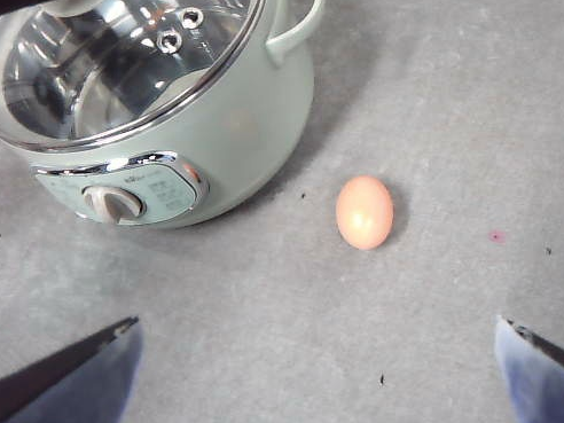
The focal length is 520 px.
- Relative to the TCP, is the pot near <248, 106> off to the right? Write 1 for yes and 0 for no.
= 0
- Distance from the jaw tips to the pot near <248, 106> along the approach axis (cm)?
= 24.6
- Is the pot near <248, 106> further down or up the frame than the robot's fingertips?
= up
